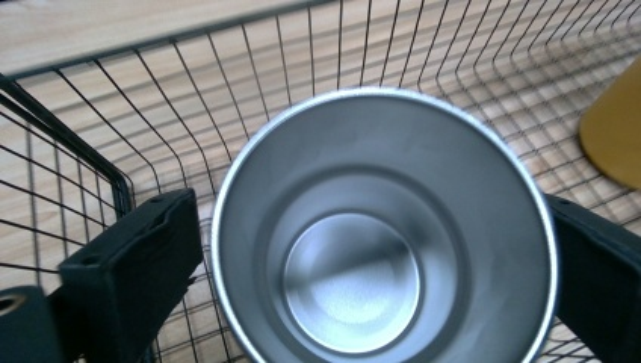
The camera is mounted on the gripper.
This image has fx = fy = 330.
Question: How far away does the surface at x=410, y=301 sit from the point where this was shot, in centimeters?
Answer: 14.5 centimeters

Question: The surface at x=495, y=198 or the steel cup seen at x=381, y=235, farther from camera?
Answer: the steel cup seen at x=381, y=235

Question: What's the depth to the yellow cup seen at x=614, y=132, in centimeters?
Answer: 15.7 centimeters

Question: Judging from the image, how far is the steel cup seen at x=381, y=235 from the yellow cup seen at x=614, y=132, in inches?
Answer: 4.9 inches

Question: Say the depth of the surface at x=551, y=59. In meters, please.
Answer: 0.208 meters

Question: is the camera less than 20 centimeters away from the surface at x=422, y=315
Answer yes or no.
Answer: yes

